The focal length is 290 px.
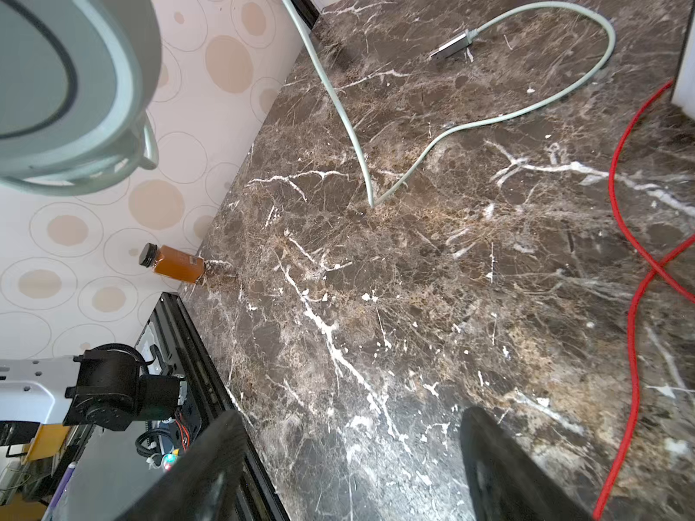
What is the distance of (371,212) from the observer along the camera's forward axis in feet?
1.19

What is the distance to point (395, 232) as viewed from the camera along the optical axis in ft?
1.07

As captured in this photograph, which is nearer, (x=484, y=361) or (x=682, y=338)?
(x=682, y=338)

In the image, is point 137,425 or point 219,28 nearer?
point 137,425

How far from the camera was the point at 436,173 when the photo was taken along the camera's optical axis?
0.32m

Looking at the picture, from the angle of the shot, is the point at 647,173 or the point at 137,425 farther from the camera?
the point at 137,425

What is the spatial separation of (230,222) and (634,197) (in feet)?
2.00

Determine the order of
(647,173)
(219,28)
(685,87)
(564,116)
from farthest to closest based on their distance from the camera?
(219,28) → (564,116) → (647,173) → (685,87)

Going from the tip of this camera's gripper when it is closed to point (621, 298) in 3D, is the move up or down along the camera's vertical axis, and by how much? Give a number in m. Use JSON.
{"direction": "up", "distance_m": 0.026}

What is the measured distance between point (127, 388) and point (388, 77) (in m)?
0.56

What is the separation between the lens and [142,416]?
0.44m

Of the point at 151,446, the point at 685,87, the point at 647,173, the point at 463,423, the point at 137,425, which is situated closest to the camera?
the point at 463,423

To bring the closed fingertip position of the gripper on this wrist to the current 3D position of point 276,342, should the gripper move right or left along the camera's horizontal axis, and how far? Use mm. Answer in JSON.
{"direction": "left", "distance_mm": 96}

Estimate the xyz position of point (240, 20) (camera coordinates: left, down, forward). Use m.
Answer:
(0.236, -0.499, 0.645)

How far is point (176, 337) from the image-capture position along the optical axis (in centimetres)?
59.8

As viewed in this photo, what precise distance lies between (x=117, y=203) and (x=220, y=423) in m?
0.71

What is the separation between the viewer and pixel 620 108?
8.82 inches

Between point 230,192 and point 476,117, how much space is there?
1.771 ft

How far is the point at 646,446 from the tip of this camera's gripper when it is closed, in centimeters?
18.9

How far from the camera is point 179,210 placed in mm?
691

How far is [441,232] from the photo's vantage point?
11.46 inches

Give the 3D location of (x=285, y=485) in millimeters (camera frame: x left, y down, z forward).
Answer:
(65, 223, 314)

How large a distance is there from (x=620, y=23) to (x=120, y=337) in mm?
964

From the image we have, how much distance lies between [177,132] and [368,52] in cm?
43.9

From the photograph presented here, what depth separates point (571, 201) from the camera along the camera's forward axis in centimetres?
22.6

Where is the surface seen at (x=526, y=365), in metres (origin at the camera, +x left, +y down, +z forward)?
(-0.130, 0.072, 0.211)

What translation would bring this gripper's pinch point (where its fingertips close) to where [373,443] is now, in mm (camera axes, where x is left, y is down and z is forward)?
(-23, 106, 171)
